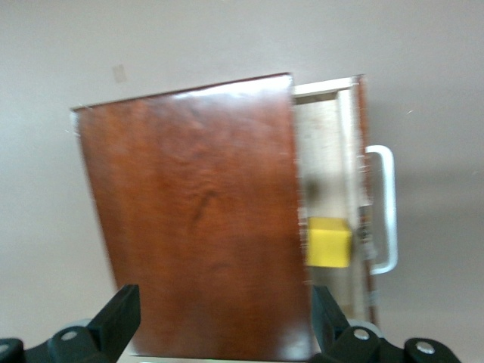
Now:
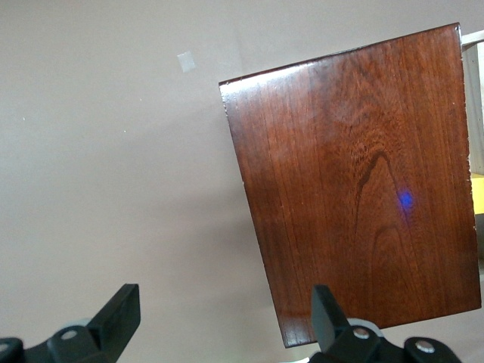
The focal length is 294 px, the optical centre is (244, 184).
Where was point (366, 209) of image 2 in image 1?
[200, 244]
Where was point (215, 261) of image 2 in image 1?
hidden
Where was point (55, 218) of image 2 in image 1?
[13, 199]
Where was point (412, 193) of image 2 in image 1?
[244, 236]
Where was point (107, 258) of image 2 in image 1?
[51, 240]
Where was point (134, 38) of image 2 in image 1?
[77, 49]
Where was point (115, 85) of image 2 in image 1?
[61, 89]
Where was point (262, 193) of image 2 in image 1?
[109, 213]
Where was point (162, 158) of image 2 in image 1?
hidden
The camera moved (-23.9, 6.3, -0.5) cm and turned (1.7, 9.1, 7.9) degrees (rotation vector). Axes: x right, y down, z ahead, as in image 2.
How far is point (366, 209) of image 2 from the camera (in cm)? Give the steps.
In image 1: (200, 244)
Lens distortion: small
Corrected for the turn = (200, 244) rotated by (-1.7, -9.1, -7.9) degrees = (160, 264)
Parallax in x = 160 - 366 = -206 px
Pixels from centre = 160 - 244 = -84 px
Depth = (focal length · move right - pixels from centre · move ahead) / parallax = (294 · (-23.9) - (-84) · (-0.5)) / (-206) = (-7026.6 - 42) / (-206) = -7068.6 / (-206) = 34.3 cm
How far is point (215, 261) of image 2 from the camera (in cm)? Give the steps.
In image 1: hidden, so can't triangulate
Depth ≈ 58.3 cm
